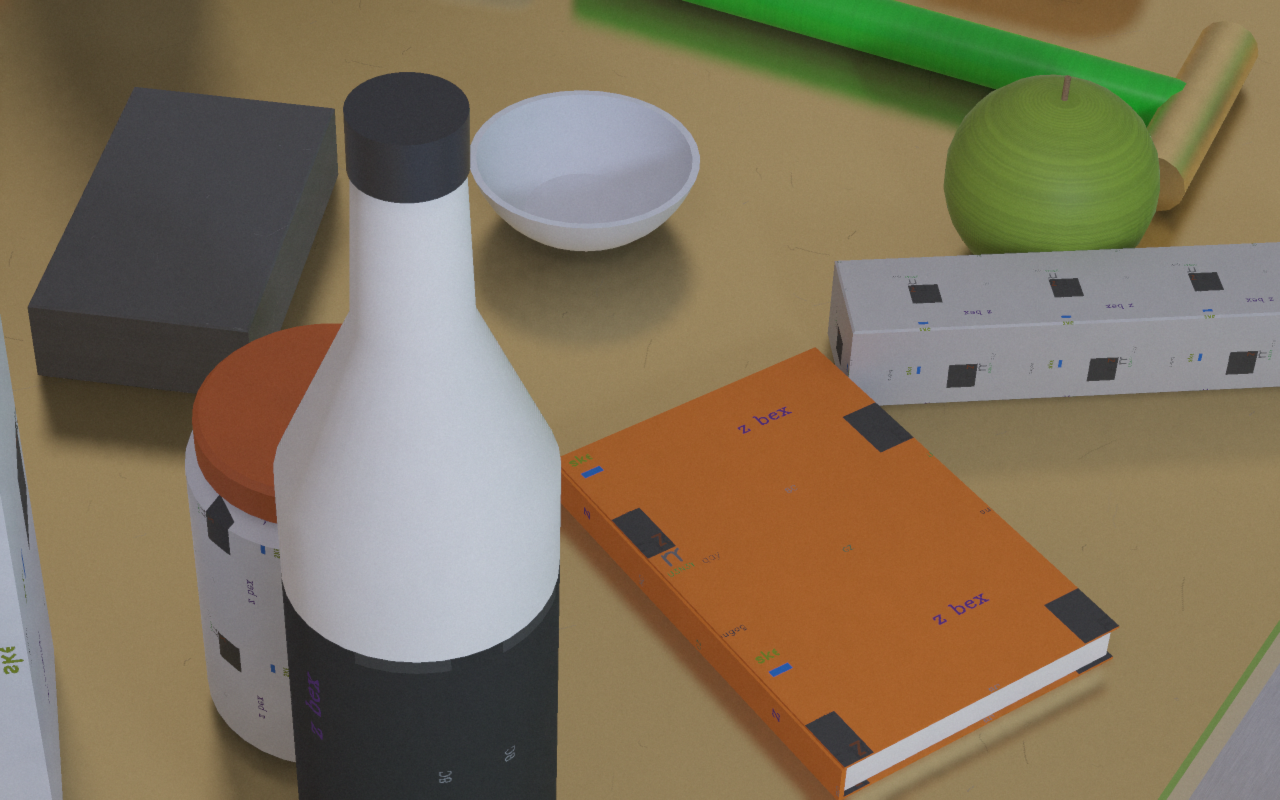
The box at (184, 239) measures 8.8 centimeters across.
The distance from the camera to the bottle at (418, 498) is 69.7 centimeters.
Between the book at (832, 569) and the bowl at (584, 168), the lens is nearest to the book.
